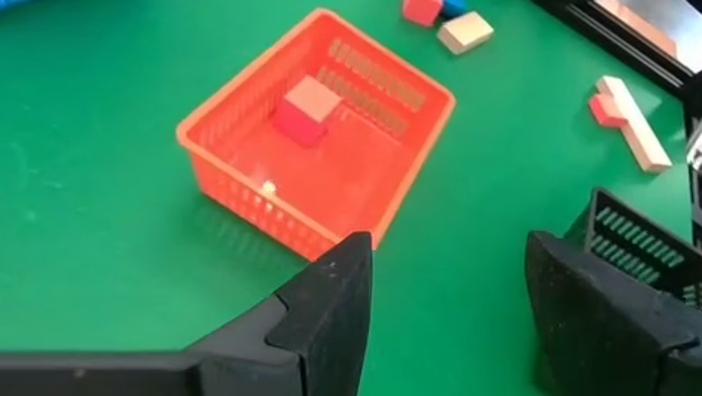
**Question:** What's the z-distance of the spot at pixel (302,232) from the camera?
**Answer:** around 0.257m

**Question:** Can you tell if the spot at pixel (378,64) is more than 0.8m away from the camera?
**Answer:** nope

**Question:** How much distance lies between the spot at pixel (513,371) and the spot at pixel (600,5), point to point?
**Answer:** around 0.520m

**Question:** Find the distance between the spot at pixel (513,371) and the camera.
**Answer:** around 0.296m

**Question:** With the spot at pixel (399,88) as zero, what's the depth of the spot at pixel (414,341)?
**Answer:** around -0.050m

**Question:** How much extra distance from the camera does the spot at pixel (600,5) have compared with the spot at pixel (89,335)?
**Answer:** around 0.356m

